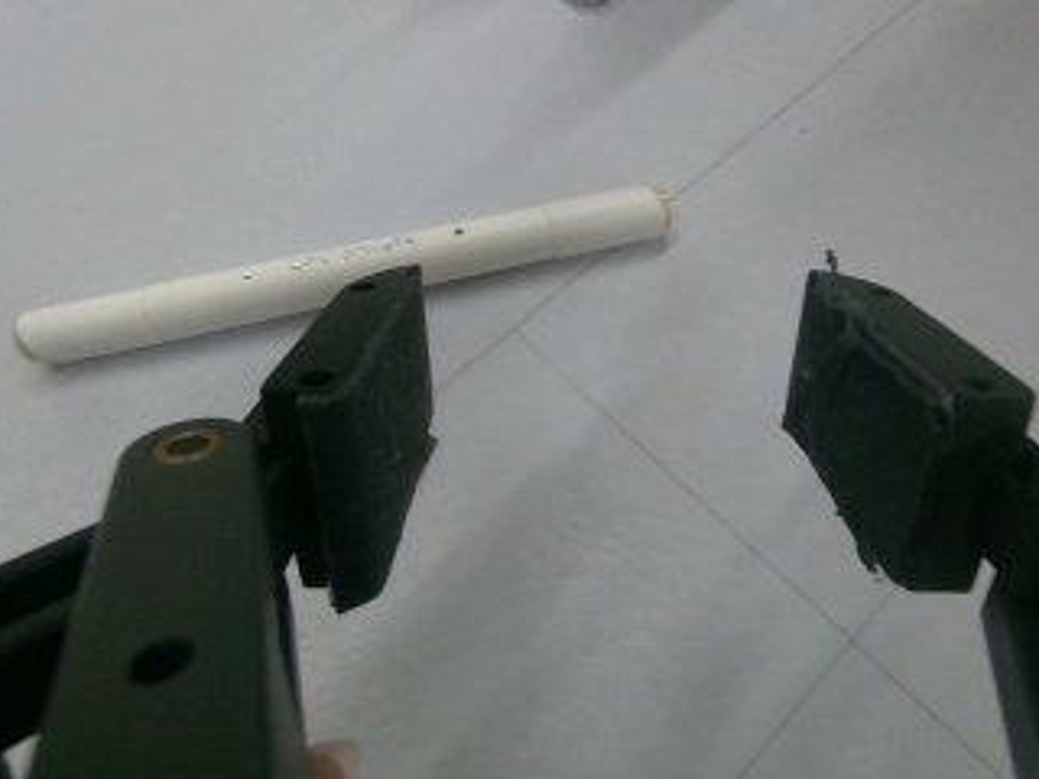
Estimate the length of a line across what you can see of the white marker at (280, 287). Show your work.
True span: about 14.4 cm
Edges: (18, 343), (666, 206)
Apparent span = sqrt((666 - 18)^2 + (343 - 206)^2) = 662 px
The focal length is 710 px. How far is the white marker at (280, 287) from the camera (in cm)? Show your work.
Distance from the camera = focal length * true span / apparent span = 710 * 14.4 / 662 = 15.4 cm
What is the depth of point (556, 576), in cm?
13.4
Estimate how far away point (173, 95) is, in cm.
19.6
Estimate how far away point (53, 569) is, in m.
0.070
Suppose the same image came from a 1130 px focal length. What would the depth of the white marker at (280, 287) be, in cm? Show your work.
Distance from the camera = focal length * true span / apparent span = 1130 * 14.4 / 662 = 24.6 cm
